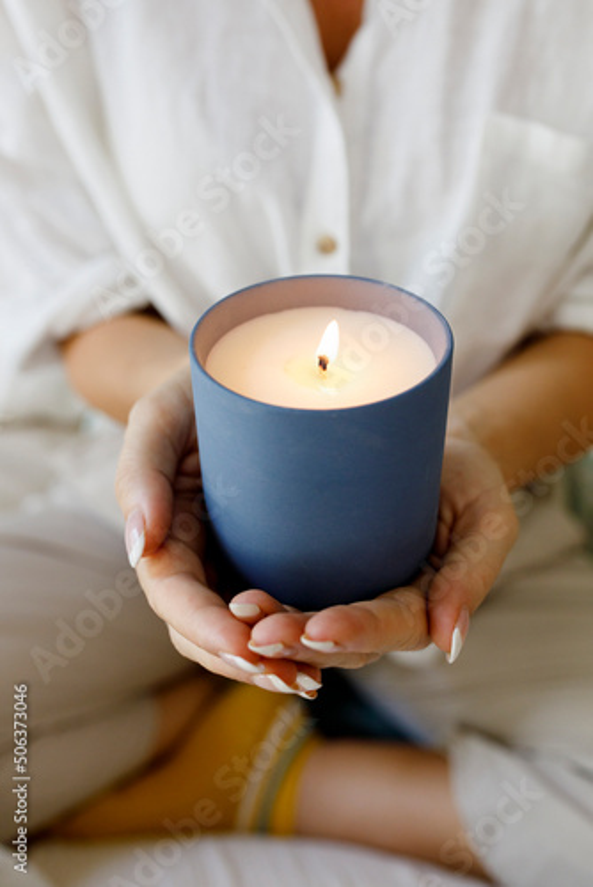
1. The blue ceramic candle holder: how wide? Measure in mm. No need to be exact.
Somewhere near 77 mm.
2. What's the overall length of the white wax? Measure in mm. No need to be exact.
About 76 mm.
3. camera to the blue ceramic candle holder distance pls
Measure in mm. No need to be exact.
The depth is 397 mm.
